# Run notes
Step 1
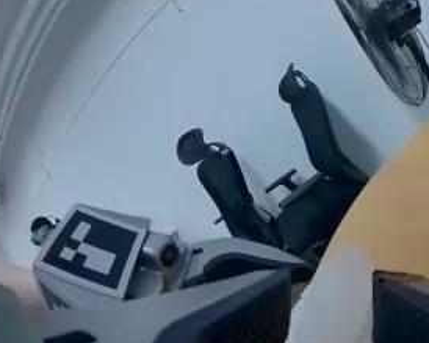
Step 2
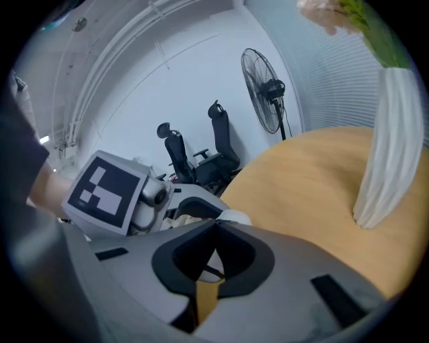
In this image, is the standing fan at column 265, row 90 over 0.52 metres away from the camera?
Yes.
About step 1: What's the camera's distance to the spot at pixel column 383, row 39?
Approx. 0.72 metres.
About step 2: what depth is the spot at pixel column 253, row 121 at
Approx. 1.29 metres.
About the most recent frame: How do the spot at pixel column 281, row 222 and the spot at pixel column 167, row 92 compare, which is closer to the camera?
The spot at pixel column 281, row 222.
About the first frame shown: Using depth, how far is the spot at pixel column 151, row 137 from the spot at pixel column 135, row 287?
Approx. 1.96 metres.
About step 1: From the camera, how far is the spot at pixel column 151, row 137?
Approx. 2.04 metres.
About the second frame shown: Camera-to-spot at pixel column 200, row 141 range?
Approx. 1.53 metres.
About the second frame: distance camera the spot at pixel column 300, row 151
Approx. 0.30 metres.
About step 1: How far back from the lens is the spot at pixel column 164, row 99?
Approx. 1.88 metres.
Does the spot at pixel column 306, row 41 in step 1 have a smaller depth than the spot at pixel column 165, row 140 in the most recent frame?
No.
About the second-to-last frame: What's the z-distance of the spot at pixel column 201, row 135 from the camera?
Approx. 1.54 metres.
